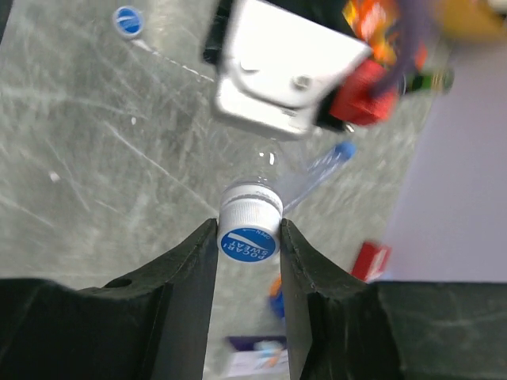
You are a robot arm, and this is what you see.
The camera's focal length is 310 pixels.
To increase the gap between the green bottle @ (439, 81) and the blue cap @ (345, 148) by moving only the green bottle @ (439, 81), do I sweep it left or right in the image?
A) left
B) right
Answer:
B
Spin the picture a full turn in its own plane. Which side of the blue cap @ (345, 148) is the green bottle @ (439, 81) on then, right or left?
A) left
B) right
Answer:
B
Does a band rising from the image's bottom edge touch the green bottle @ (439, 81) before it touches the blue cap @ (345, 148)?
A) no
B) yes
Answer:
A
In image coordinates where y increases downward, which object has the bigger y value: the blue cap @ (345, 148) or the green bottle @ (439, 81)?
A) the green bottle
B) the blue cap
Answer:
B
